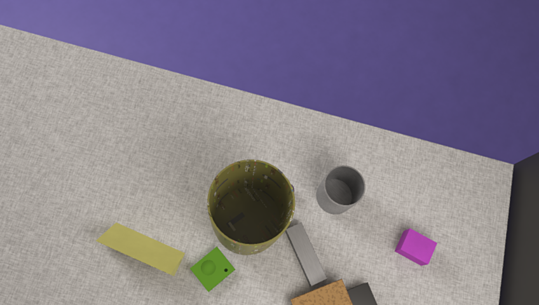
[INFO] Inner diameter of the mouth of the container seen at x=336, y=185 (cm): 7.1
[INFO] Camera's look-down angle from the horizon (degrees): 72
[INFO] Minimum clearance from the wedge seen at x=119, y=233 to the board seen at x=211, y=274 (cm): 2.1
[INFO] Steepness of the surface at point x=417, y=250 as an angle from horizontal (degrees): 0
